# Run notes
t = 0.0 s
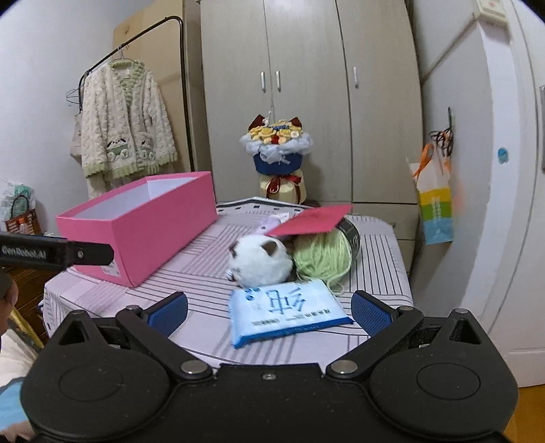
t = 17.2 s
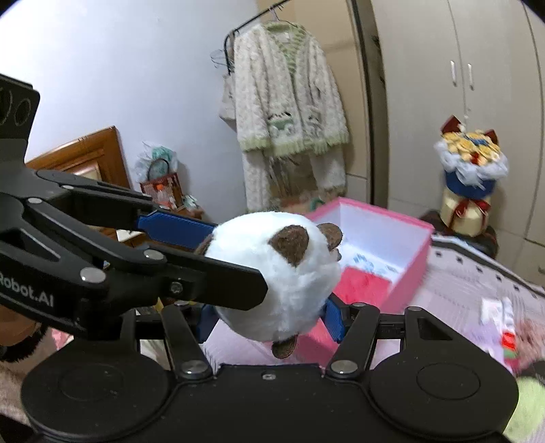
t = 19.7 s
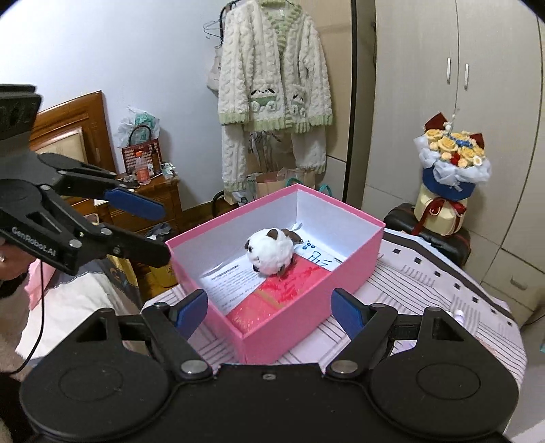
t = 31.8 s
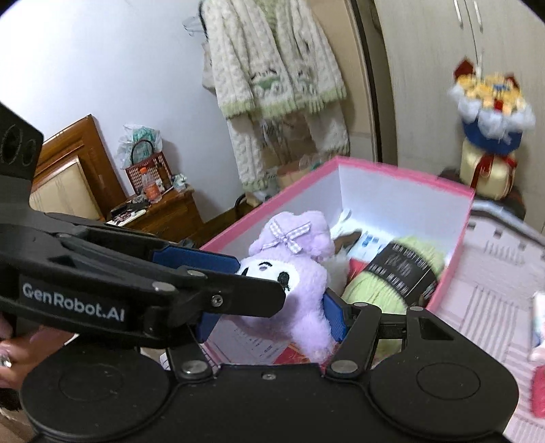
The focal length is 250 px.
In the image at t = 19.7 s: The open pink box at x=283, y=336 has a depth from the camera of 29.6 cm.
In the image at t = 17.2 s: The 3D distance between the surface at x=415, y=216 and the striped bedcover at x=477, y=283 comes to 75.5 cm.
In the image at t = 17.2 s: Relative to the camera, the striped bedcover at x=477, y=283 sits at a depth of 37.3 cm.
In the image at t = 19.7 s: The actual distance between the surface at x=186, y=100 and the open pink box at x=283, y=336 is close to 156.4 cm.
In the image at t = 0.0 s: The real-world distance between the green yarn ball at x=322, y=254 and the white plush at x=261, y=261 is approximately 7.5 cm.
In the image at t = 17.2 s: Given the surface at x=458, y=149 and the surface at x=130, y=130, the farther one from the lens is the surface at x=130, y=130.
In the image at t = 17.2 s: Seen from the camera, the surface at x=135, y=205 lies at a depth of 13.6 cm.
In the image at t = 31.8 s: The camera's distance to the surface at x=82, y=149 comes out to 102.8 cm.
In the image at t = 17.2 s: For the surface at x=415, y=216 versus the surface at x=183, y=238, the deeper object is the surface at x=415, y=216.
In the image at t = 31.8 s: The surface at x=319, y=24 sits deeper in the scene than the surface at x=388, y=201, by 48.3 cm.
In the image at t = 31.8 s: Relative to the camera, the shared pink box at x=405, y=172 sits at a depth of 28.0 cm.
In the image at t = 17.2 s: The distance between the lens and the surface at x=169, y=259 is 8.5 cm.
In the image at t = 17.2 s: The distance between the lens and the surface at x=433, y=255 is 48.3 cm.
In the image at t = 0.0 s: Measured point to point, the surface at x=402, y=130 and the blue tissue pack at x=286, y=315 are 110.2 cm apart.
